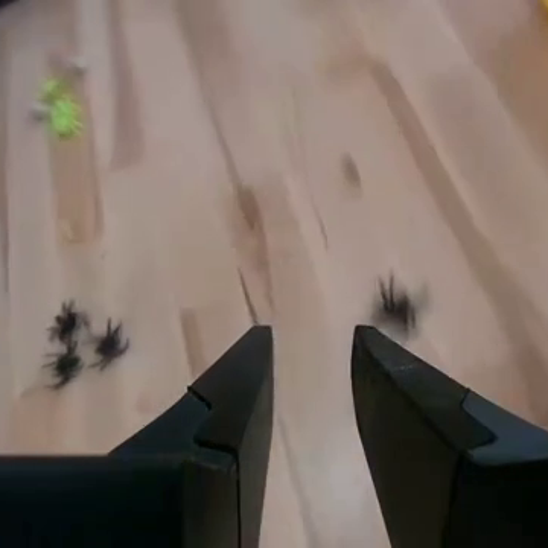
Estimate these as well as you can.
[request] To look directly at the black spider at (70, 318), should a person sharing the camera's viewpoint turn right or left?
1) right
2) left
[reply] 2
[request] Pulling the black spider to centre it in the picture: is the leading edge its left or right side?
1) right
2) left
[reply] 1
